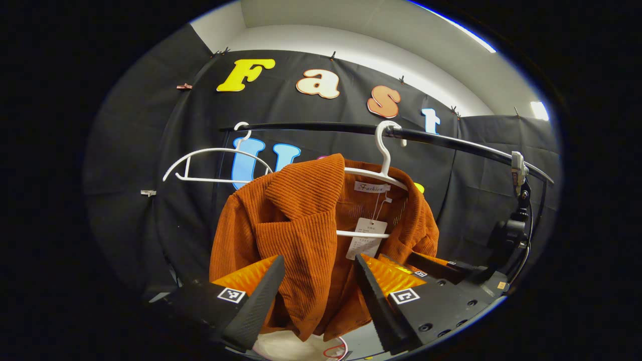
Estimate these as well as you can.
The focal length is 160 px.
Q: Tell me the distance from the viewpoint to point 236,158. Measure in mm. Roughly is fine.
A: 689 mm
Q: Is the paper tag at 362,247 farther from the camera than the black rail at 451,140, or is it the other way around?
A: the paper tag
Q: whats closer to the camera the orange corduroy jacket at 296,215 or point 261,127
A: the orange corduroy jacket at 296,215
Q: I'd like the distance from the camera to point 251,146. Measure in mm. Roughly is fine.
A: 685 mm
